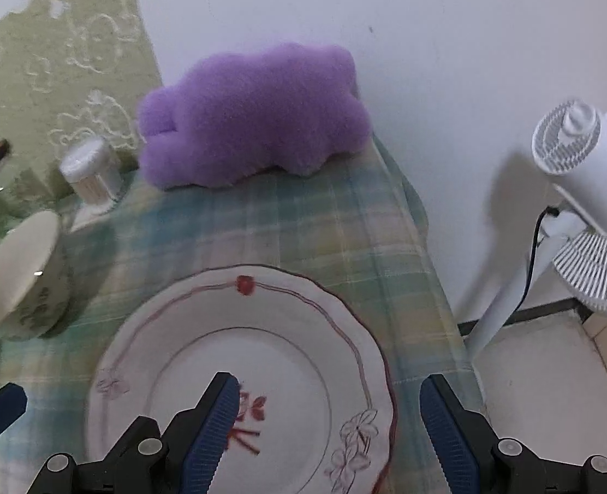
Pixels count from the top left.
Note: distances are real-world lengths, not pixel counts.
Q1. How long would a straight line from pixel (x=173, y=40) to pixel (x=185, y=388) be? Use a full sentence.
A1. The actual distance between pixel (x=173, y=40) and pixel (x=185, y=388) is close to 32.6 centimeters.

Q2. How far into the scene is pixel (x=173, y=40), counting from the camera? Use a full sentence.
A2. The z-distance from the camera to pixel (x=173, y=40) is 28.5 centimeters.

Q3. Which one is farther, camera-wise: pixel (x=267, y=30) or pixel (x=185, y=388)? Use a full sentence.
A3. Looking at pixel (x=267, y=30) and pixel (x=185, y=388), the one further back is pixel (x=267, y=30).

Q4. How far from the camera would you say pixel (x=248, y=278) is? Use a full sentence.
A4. The photo places pixel (x=248, y=278) at a depth of 20.2 centimeters.

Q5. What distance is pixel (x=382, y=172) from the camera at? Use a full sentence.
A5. The photo places pixel (x=382, y=172) at a depth of 30.2 centimeters.

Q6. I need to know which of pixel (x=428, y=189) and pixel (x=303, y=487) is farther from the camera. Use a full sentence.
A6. Checking pixel (x=428, y=189) against pixel (x=303, y=487), the farther from the camera turns out to be pixel (x=428, y=189).

